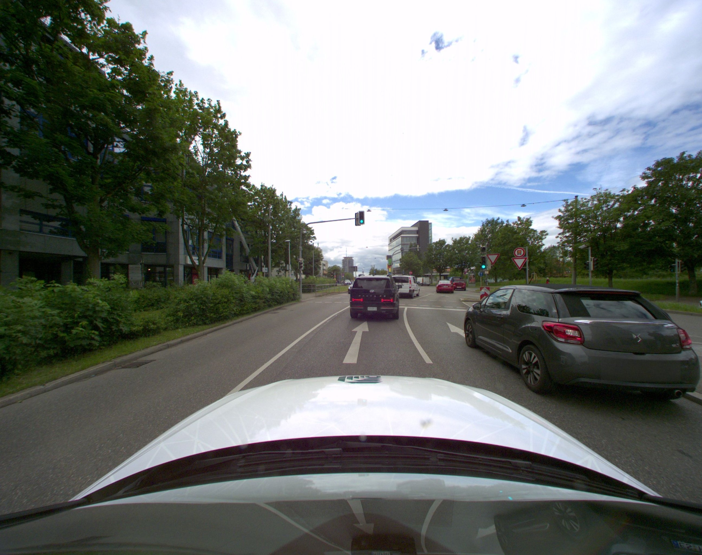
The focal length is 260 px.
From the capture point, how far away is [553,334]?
314 centimetres

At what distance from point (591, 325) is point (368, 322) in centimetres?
683

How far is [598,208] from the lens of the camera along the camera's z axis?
24333 millimetres

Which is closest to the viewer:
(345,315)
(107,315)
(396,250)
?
(107,315)

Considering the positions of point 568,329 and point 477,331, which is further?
point 477,331

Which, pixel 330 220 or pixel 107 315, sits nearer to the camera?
pixel 107 315

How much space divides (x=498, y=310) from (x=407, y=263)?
6962cm

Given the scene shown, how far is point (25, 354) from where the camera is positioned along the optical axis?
4.31m

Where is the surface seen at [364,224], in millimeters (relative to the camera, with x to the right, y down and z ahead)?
(666, -3718, 19236)

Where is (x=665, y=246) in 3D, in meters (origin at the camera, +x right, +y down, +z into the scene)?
(30.83, -2.92, 26.19)

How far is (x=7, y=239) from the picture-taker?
11598 mm

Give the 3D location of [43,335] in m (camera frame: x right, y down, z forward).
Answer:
(-5.29, 0.99, 4.44)

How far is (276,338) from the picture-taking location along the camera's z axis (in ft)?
23.4

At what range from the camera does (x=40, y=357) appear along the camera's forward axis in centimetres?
471

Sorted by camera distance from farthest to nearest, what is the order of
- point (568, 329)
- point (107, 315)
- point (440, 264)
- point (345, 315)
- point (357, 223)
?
point (440, 264), point (357, 223), point (345, 315), point (107, 315), point (568, 329)

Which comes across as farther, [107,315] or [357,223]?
[357,223]

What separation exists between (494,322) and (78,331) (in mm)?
7880

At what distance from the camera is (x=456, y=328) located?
26.8 ft

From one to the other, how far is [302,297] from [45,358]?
15694mm

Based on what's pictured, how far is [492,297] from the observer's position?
5.09 m

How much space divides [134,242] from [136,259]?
1255cm

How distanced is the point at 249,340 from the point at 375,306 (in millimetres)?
4256

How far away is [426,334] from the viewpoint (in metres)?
7.30
